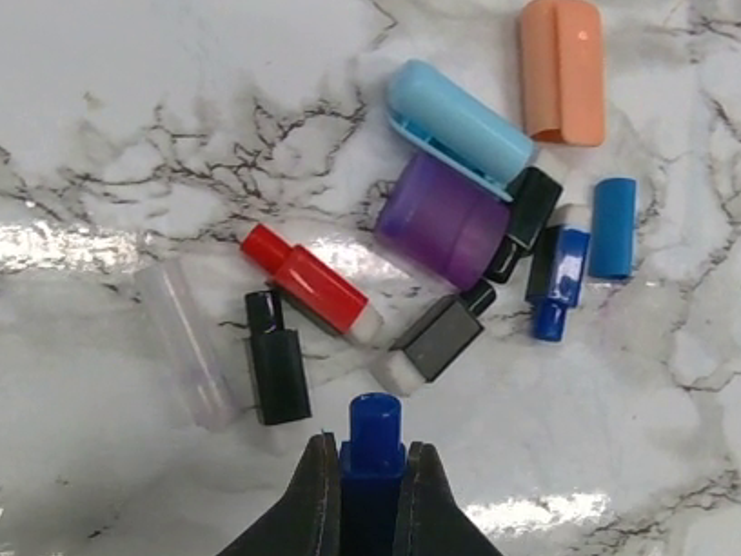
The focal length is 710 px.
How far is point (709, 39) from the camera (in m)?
0.241
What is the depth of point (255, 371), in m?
0.177
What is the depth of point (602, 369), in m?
0.227
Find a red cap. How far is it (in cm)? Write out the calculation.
Location: (264, 246)
Edge pixels: (248, 234), (282, 261)
Size in pixels = sqrt((282 - 248)^2 + (261 - 234)^2) = 43 px
Actual size: about 1.1 cm
Distance from the camera = focal length * actual size / size in pixels = 710 * 1.1 / 43 = 18.2 cm
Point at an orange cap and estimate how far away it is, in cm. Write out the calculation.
Location: (562, 49)
Edge pixels: (521, 71), (602, 68)
Size in pixels = sqrt((602 - 521)^2 + (71 - 68)^2) = 81 px
Actual size: about 2.3 cm
Distance from the camera = focal length * actual size / size in pixels = 710 * 2.3 / 81 = 20.2 cm
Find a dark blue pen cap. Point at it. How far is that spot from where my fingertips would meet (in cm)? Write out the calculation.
Where the fingertips would meet: pixel (381, 462), depth: about 14.9 cm
Dark blue pen cap: pixel (614, 198), depth: about 21.7 cm
Forward = object depth - fingertip depth = 21.7 - 14.9 = 6.8 cm
Right of the fingertips: about 6.8 cm
Down from the fingertips: about -7.2 cm
Total distance = sqrt(forward^2 + right^2 + down^2) = sqrt(6.8^2 + 6.8^2 + (-7.2)^2) = 12.0 cm
